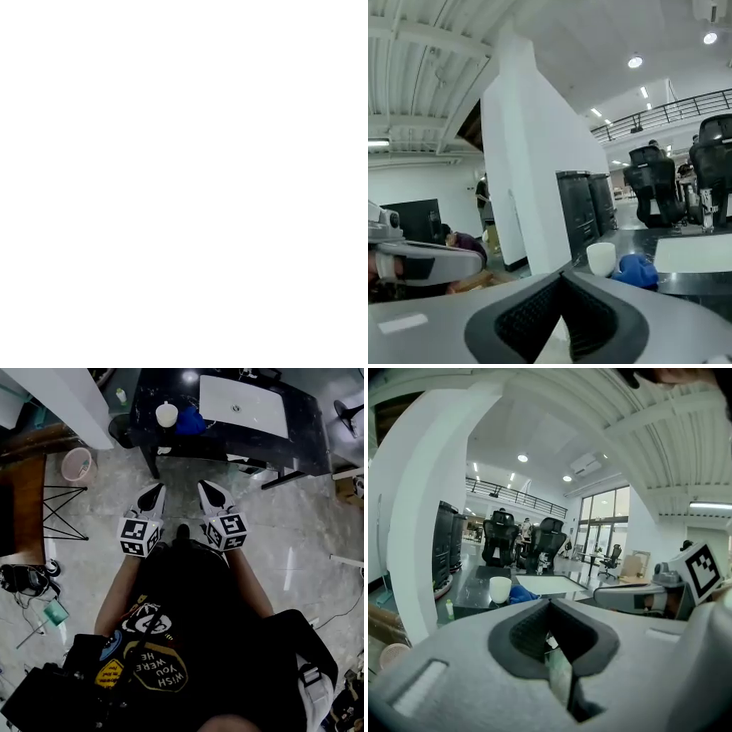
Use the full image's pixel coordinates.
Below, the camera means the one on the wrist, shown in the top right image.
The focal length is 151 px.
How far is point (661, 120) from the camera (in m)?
4.58
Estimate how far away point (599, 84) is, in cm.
533.2
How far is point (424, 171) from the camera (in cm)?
294.6
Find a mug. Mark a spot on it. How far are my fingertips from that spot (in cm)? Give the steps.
Where the fingertips would meet: pixel (555, 270), depth ≈ 10.7 cm
Mug: pixel (601, 258), depth ≈ 38.5 cm
Ahead = object depth - fingertip depth = 38.5 - 10.7 = 27.8 cm
Right of the fingertips ≈ 10.4 cm
Down from the fingertips ≈ 10.5 cm
Total distance = √(ahead² + right² + down²) = √(27.8² + 10.4² + 10.5²) = 31.5 cm
